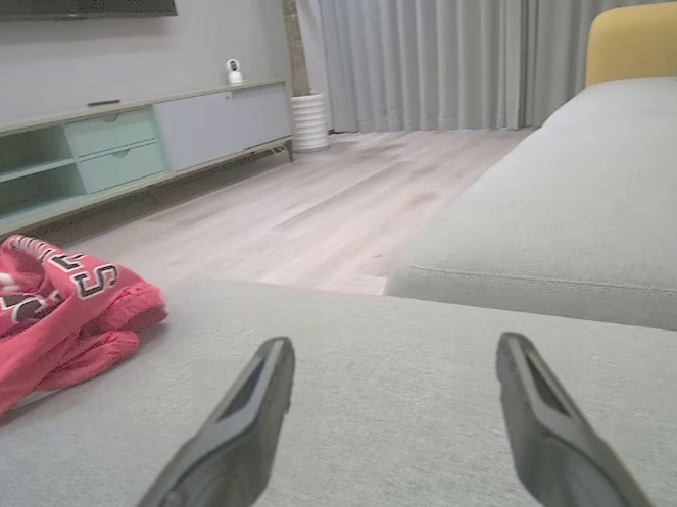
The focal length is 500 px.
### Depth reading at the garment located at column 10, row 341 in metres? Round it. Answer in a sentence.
From where the picture was taken, the garment located at column 10, row 341 is about 0.4 m away.

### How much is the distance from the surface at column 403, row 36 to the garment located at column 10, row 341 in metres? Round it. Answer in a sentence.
The surface at column 403, row 36 and the garment located at column 10, row 341 sit about 3.9 m from each other.

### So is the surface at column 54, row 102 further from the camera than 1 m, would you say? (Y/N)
Y

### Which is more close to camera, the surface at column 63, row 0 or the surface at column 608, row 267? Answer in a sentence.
Checking the surface at column 63, row 0 against the surface at column 608, row 267, the one with less depth is the surface at column 608, row 267.

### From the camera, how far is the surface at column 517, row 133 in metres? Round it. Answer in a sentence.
In this image, the depth of the surface at column 517, row 133 is roughly 3.5 m.

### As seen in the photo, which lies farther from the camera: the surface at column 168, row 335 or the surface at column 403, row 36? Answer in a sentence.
Between the surface at column 168, row 335 and the surface at column 403, row 36, the more distant from the lens is the surface at column 403, row 36.

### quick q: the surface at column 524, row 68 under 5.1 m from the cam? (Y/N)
Y

